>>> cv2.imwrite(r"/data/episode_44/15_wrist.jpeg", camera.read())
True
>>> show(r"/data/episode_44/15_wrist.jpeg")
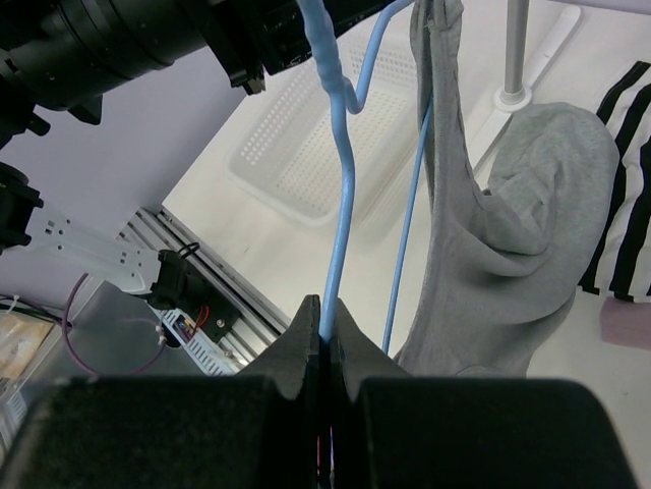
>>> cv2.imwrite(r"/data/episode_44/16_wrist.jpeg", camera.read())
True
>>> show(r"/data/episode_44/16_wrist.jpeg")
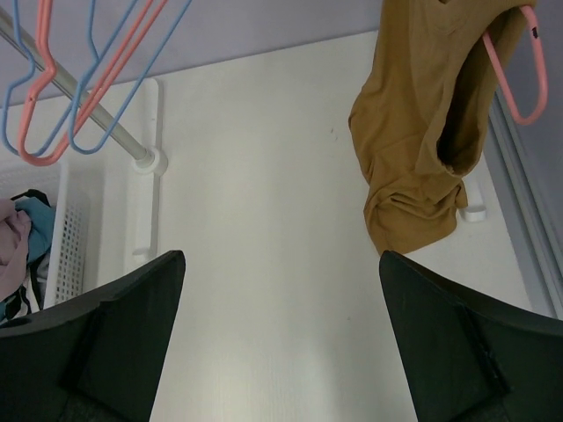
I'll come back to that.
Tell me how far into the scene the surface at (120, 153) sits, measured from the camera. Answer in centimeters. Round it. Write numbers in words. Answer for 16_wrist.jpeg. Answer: sixty-six centimetres
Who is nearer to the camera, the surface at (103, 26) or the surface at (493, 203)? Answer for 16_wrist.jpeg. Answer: the surface at (493, 203)
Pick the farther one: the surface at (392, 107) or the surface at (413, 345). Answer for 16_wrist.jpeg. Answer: the surface at (392, 107)
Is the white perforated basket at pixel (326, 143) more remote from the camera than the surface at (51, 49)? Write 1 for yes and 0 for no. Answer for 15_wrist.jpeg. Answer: 1
